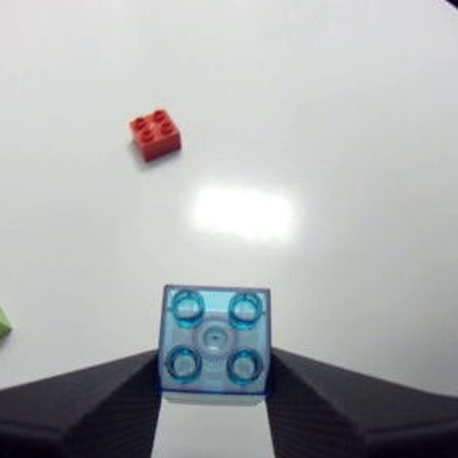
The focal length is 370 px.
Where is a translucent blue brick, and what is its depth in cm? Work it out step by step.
Location: (215, 328)
Edges: (161, 342), (270, 347)
Span in pixels = √((270 − 161)² + (347 − 342)²) = 109 px
Real span ≈ 3.0 cm
Depth = focal length × real span / span in pixels = 370 × 3.0 / 109 = 10.2 cm
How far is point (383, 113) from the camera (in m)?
0.302
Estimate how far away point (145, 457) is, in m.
0.080
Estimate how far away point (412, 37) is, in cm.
37.0
